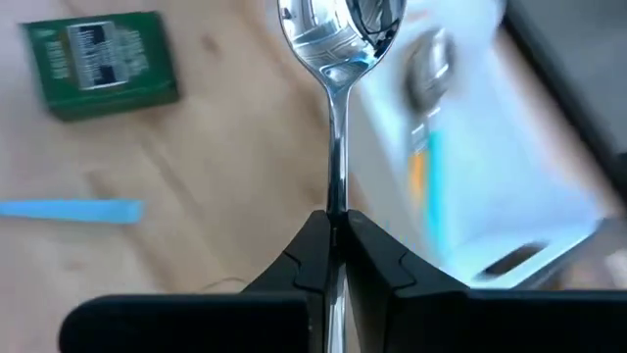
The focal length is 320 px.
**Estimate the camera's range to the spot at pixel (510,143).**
31.3cm

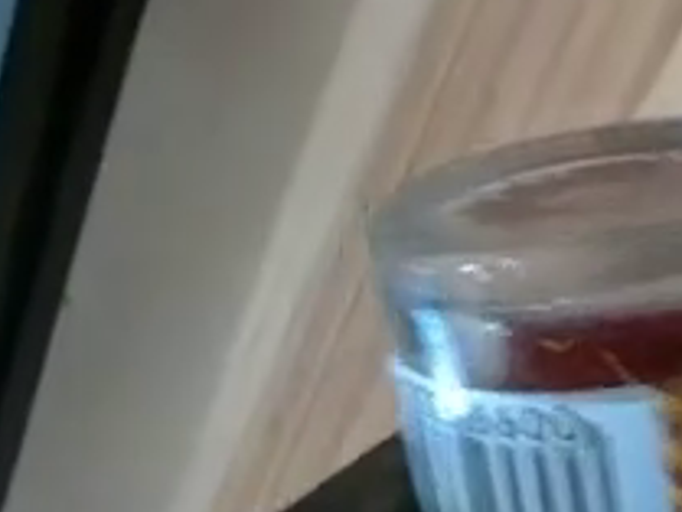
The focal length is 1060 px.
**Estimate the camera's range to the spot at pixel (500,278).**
7.3cm

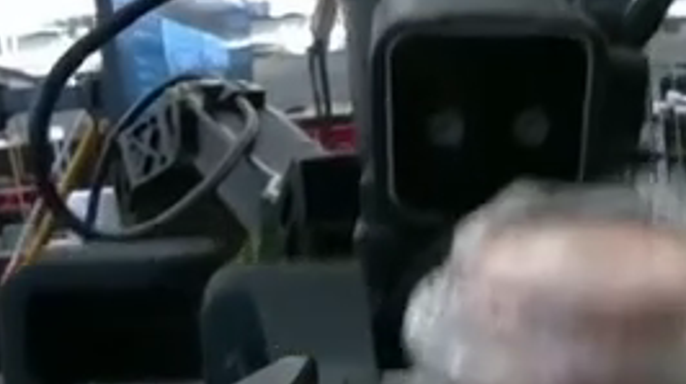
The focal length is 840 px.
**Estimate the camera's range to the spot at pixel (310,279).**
15.2cm

